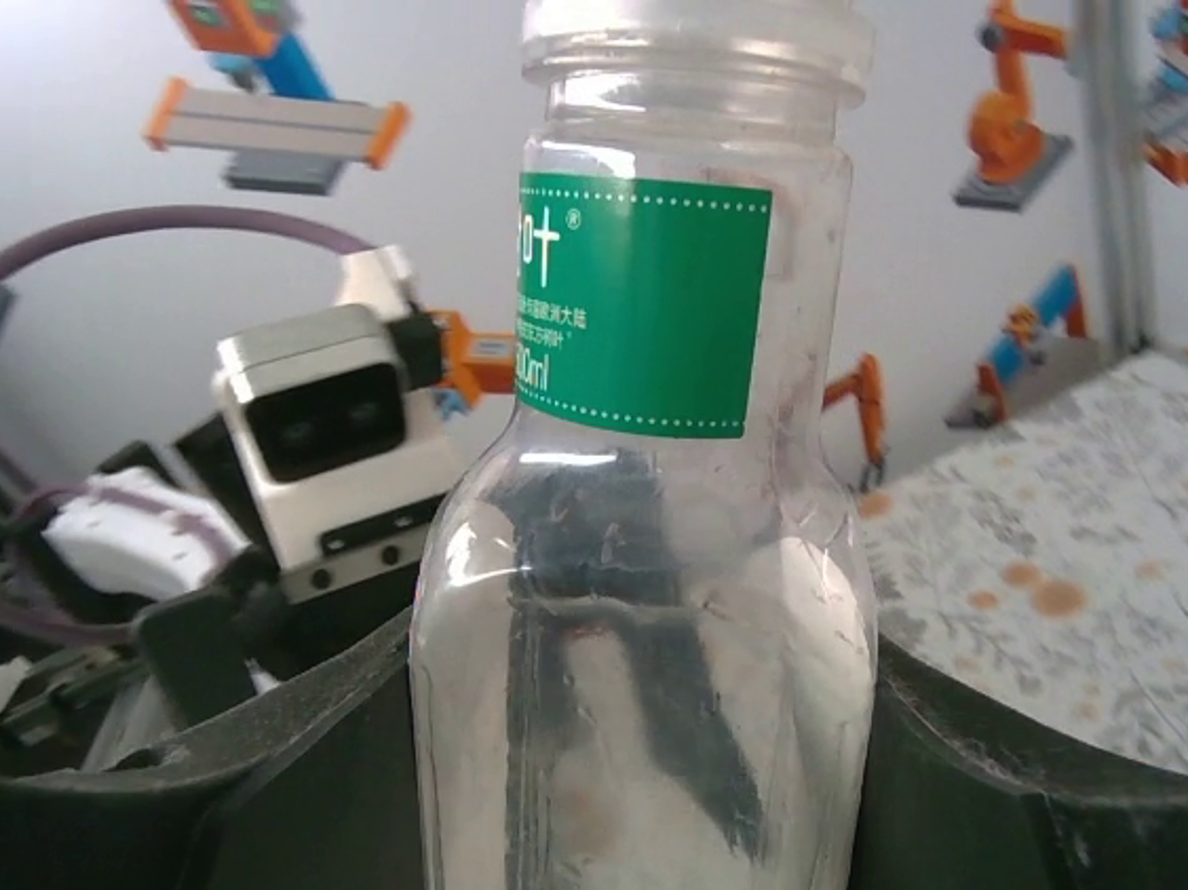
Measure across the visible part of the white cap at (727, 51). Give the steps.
Physical span ~ 3.7 cm
Edge pixels: (524, 51), (870, 51)
Span in the image = 870 - 524 = 346 px
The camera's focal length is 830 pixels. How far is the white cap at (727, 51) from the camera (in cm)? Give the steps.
Depth = focal length * physical span / span in the image = 830 * 3.7 / 346 = 8.9 cm
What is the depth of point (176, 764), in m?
0.072
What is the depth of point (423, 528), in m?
0.249
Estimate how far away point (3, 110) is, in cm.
58.4
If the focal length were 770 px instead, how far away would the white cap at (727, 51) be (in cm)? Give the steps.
Depth = focal length * physical span / span in the image = 770 * 3.7 / 346 = 8.2 cm
